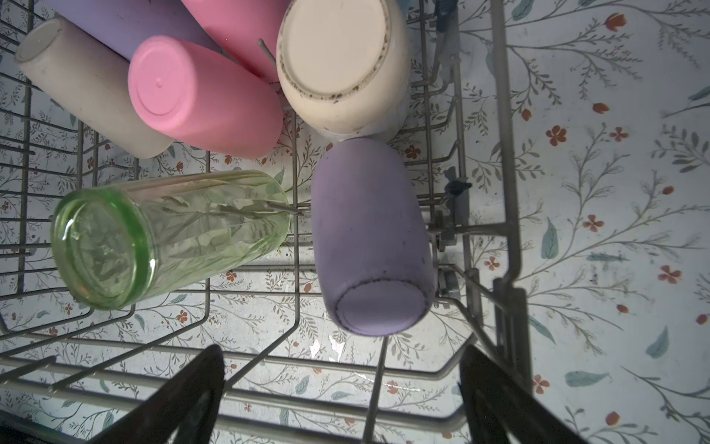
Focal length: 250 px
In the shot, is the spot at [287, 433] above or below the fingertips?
below
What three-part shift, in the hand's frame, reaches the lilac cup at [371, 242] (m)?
right 0.015 m, up 0.026 m, forward 0.035 m
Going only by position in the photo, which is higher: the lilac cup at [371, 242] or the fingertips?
the lilac cup at [371, 242]
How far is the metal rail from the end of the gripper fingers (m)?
0.068 m
